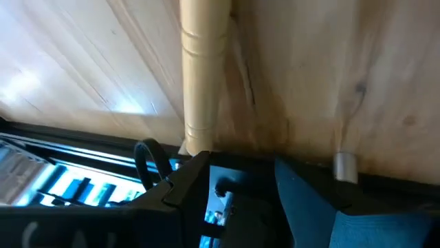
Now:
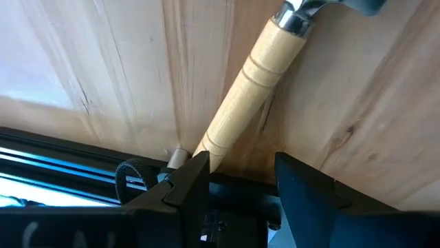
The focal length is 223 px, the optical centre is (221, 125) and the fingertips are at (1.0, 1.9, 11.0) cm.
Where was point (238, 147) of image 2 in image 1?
[240, 126]
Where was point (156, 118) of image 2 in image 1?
[158, 108]
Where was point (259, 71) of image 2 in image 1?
[192, 41]
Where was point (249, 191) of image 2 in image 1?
[261, 170]
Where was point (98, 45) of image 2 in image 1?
[83, 48]
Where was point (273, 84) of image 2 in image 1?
[221, 50]
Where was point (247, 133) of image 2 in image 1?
[239, 110]
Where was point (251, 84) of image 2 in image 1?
[193, 57]
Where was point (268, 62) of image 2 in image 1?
[193, 28]
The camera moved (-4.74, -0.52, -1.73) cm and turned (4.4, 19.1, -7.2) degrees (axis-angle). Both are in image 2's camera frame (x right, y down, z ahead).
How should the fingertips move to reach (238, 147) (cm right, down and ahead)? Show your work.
Same point in image 1: (240, 126)
Lens distortion: small
Corrected for the turn = (240, 126) rotated by (-4.4, -19.1, 7.2) degrees = (163, 141)
Parallax in x = 163 − 238 = -75 px
Pixels from centre = 163 − 221 = -58 px
Depth = (focal length × move right − pixels from centre × move ahead) ÷ parallax = (223 × (-4.74) − (-58) × (-1.73)) ÷ (-75) = (-1057.02 − 100.34) ÷ (-75) = -1157.36 ÷ (-75) = 15.4 cm
Right of the camera = (x − centre x) × depth ÷ focal length = (238 − 221) × 15.4 ÷ 223 = 1.2 cm
Down from the camera = (y − centre y) × depth ÷ focal length = (147 − 125) × 15.4 ÷ 223 = 1.5 cm
From the fingertips = (right, down, depth) − fingertips = (1.2, 1.5, 15.4) − (1.0, 1.9, 11.0) = (0.2, -0.4, 4.4) cm
Would the fingertips close on that exact spot? no
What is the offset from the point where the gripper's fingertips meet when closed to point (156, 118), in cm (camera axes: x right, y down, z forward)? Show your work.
Same point in image 1: (158, 108)
Lens distortion: small
Corrected for the turn = (158, 108) rotated by (-4.4, -19.1, 7.2) degrees = (69, 110)
Parallax in x = 69 − 156 = -87 px
Pixels from centre = 69 − 221 = -152 px
Depth = (focal length × move right − pixels from centre × move ahead) ÷ parallax = (223 × (-4.74) − (-152) × (-1.73)) ÷ (-87) = (-1057.02 − 262.96) ÷ (-87) = -1319.98 ÷ (-87) = 15.2 cm
Right of the camera = (x − centre x) × depth ÷ focal length = (156 − 221) × 15.2 ÷ 223 = -4.4 cm
Down from the camera = (y − centre y) × depth ÷ focal length = (118 − 125) × 15.2 ÷ 223 = -0.5 cm
From the fingertips = (right, down, depth) − fingertips = (-4.4, -0.5, 15.2) − (1.0, 1.9, 11.0) = (-5.4, -2.4, 4.2) cm
Would the fingertips close on that exact spot? no
